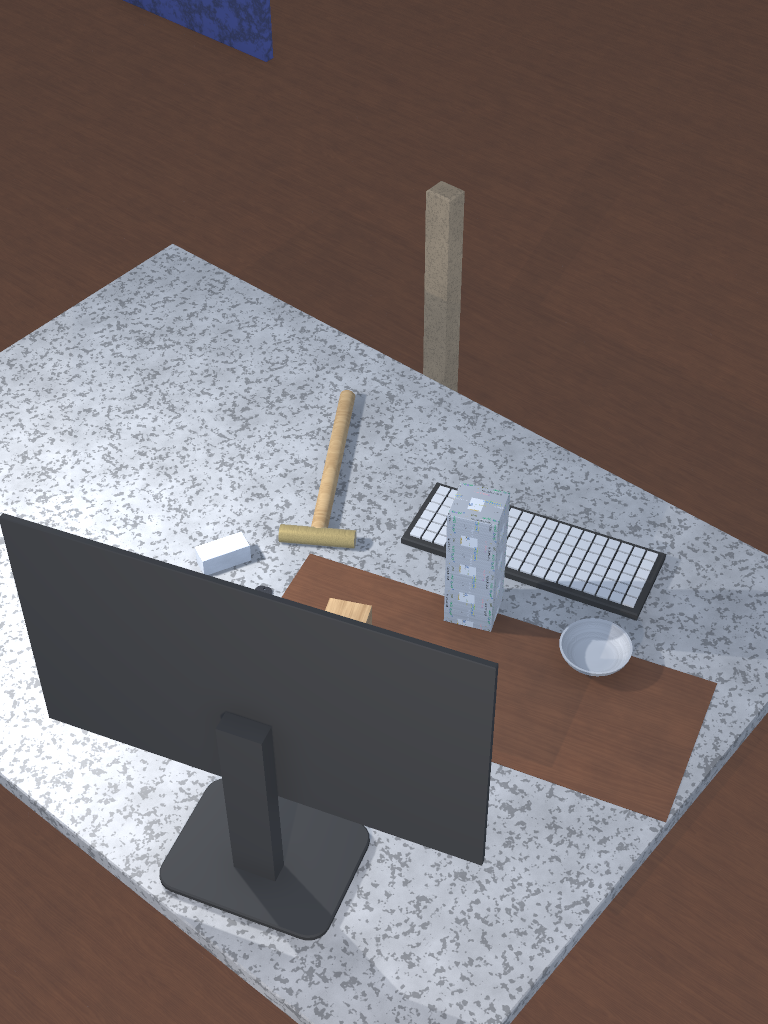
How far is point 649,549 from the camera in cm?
224.0

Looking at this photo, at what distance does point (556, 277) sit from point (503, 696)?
2323 millimetres

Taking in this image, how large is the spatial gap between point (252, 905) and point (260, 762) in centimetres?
23.9

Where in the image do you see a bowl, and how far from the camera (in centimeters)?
(595,646), 212.4 centimeters

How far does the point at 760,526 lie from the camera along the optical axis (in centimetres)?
352.7

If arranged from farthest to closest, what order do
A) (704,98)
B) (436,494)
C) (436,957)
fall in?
(704,98), (436,494), (436,957)

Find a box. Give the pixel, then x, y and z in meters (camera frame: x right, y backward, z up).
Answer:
[475,556], at (0.120, -2.054, -0.059)

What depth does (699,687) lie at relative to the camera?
2.08 metres

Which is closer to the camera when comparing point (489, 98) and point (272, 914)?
point (272, 914)

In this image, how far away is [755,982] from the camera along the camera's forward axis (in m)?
2.73

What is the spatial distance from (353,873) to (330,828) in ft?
0.23

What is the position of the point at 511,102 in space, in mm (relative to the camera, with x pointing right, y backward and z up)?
(395, -4845, 1270)

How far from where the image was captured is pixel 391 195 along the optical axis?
448.3 centimetres

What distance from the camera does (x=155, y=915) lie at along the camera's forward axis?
2832 mm

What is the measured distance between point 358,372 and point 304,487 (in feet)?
0.92

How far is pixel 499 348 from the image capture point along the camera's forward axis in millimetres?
3985

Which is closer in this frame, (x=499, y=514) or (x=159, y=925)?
(x=499, y=514)

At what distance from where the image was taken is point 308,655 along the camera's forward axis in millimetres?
1576

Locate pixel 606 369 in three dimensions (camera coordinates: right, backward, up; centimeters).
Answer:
(55.9, -392.4, 35.8)
